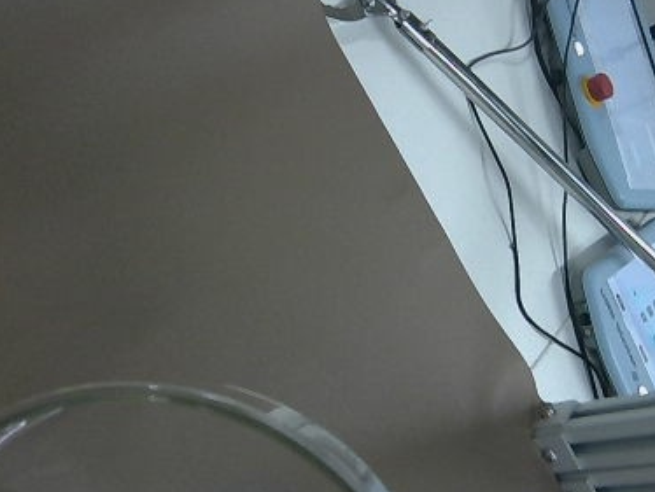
Identify the one closer to the camera: pixel <612, 447> or pixel <126, 233>.
Pixel <126, 233>.

closer to camera: pixel <640, 403> or pixel <151, 86>?
Pixel <151, 86>.

Determine whether pixel <564, 109> or pixel <282, 205> is closer to the camera.
Pixel <282, 205>.

need distance pixel <218, 154> to pixel <612, 447>
27.4 centimetres.

What's the as-the-crow-flies distance from pixel <564, 109> to pixel <282, 205>?
50.8 centimetres.

i need the depth for pixel <218, 154>
40.4 centimetres.

